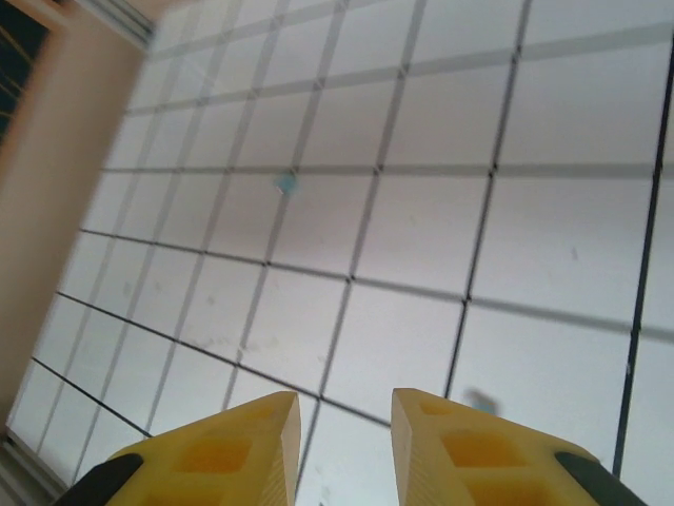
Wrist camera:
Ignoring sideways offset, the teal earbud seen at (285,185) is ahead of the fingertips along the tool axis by 13.6in.
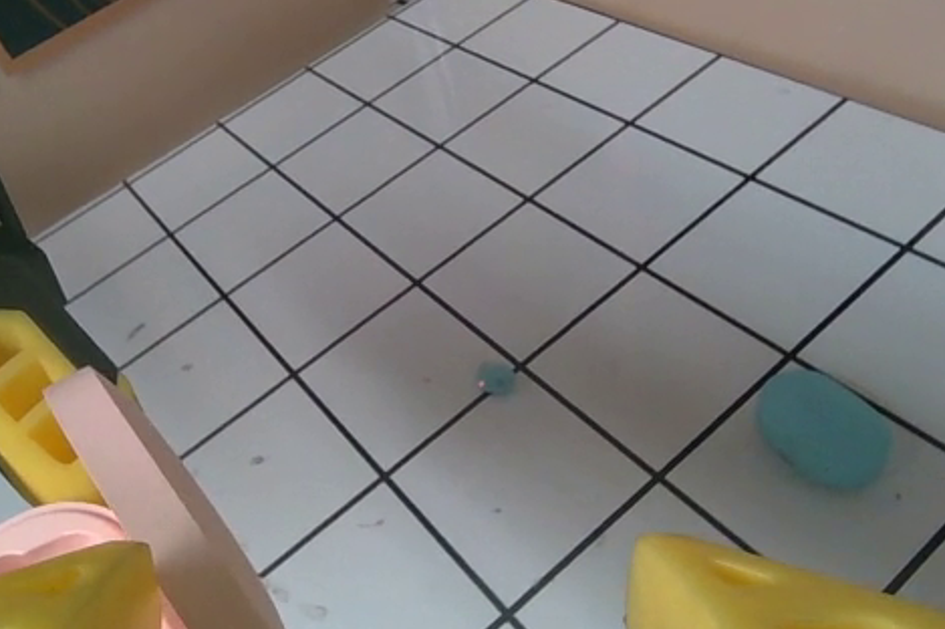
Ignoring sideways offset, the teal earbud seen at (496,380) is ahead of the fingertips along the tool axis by 12.2in.
